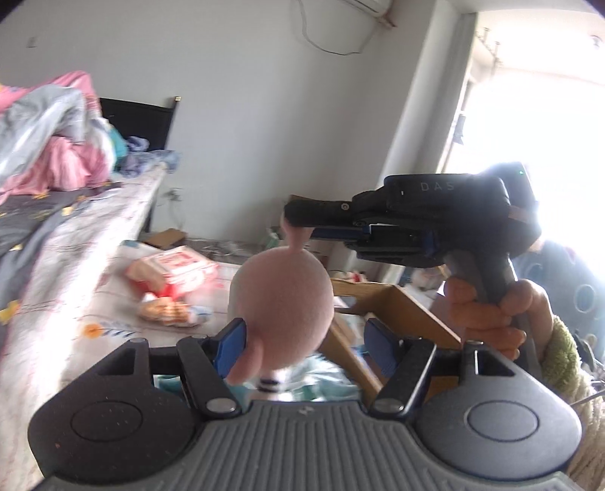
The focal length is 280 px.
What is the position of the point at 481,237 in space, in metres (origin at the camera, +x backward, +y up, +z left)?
(-0.160, 0.014, -0.116)

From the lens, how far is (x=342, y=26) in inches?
66.66

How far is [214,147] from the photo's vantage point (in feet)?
6.03

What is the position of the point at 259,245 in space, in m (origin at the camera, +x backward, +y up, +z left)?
(-2.226, 0.097, 0.363)

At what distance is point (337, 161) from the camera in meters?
2.21

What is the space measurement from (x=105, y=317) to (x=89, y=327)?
0.04 meters

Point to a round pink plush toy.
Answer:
[281,306]

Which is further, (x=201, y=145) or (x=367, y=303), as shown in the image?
(x=201, y=145)

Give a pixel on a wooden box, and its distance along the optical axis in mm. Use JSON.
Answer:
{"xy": [385, 306], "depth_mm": 686}

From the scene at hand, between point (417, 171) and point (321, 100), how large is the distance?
3.006 feet

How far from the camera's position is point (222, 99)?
1700 millimetres

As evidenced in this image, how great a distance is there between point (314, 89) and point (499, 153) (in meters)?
1.81

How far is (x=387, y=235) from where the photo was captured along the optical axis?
213 millimetres

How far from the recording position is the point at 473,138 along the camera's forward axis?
2.20m

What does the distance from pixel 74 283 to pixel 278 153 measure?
1.90 meters

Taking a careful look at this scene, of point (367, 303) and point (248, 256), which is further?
point (248, 256)

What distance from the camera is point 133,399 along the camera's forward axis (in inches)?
2.16

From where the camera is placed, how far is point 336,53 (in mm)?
1801

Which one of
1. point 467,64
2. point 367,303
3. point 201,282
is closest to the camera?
point 201,282
